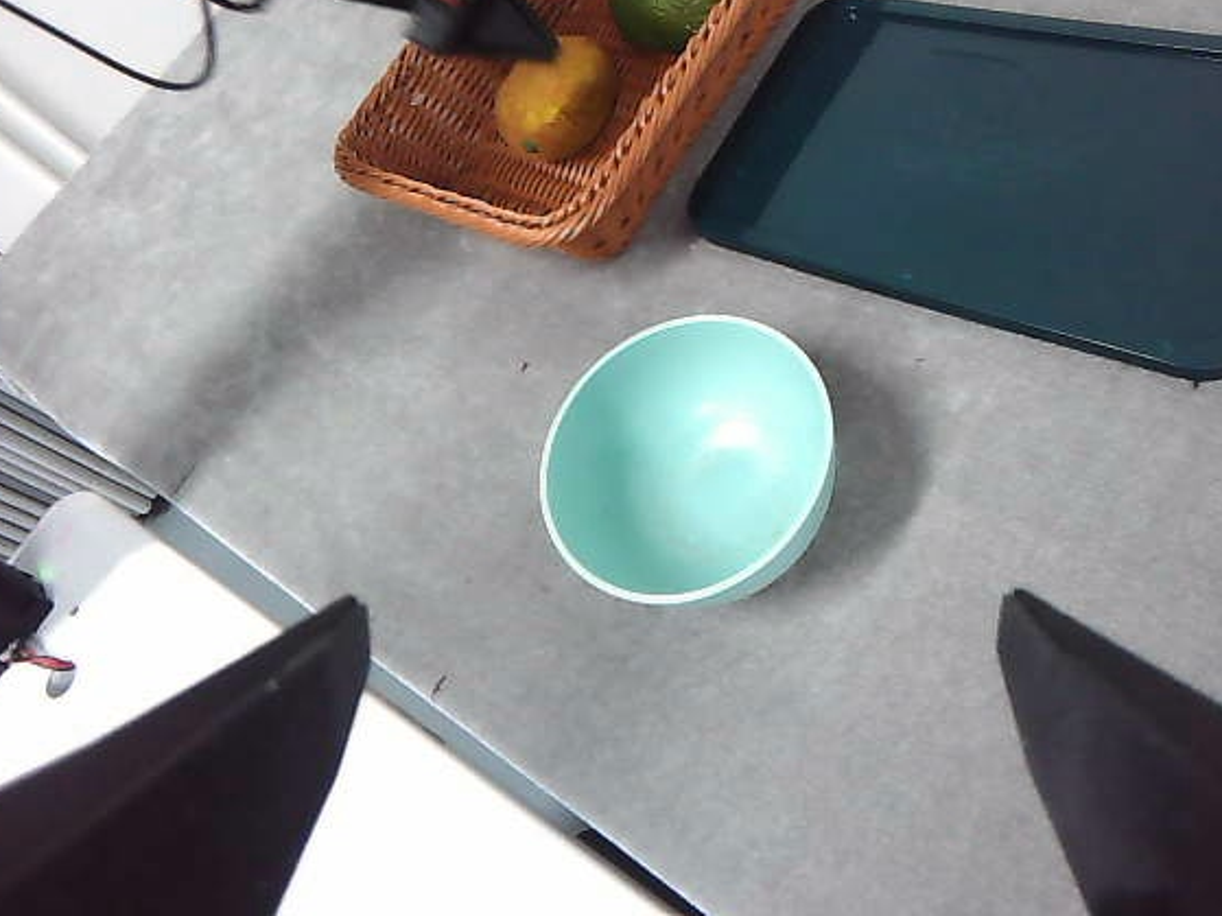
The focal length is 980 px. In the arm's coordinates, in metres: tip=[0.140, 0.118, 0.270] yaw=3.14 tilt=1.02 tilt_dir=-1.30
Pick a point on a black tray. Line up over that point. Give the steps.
Black tray: pixel (1100, 189)
Going straight down, the gripper lands at: (993, 886)
Offset right in the picture ≈ 0.091 m
Offset up in the picture ≈ 0.261 m
Picture right, in the arm's axes = (cos(yaw), sin(yaw)) = (cos(3.14), sin(3.14)) = (-1.000, 0.002)
Picture up, in the arm's axes = (-sin(yaw), cos(yaw)) = (-0.002, -1.000)
Move = offset right * picture right + offset up * picture up = 0.091 * (-1.000, 0.002) + 0.261 * (-0.002, -1.000) = (-0.092, -0.261) m
Goal = tip + move = (0.140, 0.118) + (-0.092, -0.261) = (0.048, -0.143) m
Distance to move = sqrt((-0.092)^2 + (-0.261)^2) = 0.277 m
Lined up before the move (within 0.02 m)? 0.277 >= 0.02, so no
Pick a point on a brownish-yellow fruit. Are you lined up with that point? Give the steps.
Brownish-yellow fruit: pixel (551, 101)
Going straight down, the gripper lands at: (993, 886)
Offset right in the picture ≈ -0.154 m
Offset up in the picture ≈ 0.367 m
Picture right, in the arm's axes = (cos(yaw), sin(yaw)) = (cos(3.14), sin(3.14)) = (-1.000, 0.002)
Picture up, in the arm's axes = (-sin(yaw), cos(yaw)) = (-0.002, -1.000)
Move = offset right * picture right + offset up * picture up = -0.154 * (-1.000, 0.002) + 0.367 * (-0.002, -1.000) = (0.153, -0.367) m
Goal = tip + move = (0.140, 0.118) + (0.153, -0.367) = (0.293, -0.249) m
Distance to move = sqrt(0.153^2 + (-0.367)^2) = 0.398 m
Lined up (within 0.02 m)? 0.398 >= 0.02, so no
